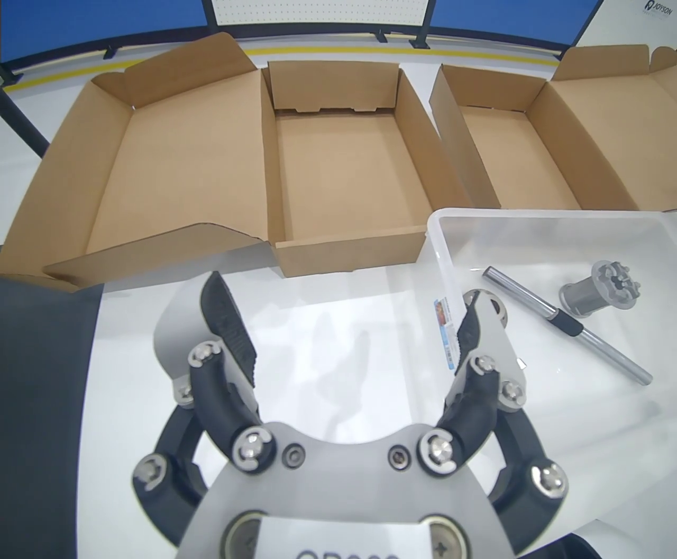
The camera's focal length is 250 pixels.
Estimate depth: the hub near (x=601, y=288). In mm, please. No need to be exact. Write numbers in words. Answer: Two hundred forty-seven millimetres.
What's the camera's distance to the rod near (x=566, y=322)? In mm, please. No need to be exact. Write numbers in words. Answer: Two hundred seventy-one millimetres.
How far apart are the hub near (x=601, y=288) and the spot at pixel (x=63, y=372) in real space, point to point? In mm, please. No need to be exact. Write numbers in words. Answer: Five hundred fifty-six millimetres.
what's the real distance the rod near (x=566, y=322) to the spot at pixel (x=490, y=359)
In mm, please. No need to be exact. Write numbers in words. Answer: Two hundred eighty-two millimetres.
